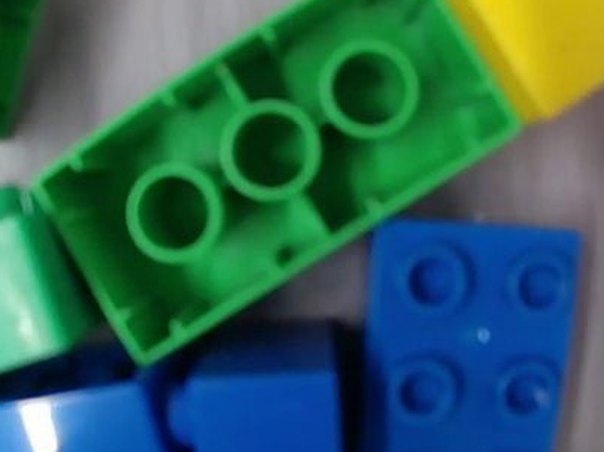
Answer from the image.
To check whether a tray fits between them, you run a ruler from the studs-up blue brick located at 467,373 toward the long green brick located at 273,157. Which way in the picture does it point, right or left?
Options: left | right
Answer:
left
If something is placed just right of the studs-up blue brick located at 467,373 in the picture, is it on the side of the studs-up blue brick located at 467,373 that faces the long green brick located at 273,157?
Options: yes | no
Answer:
no
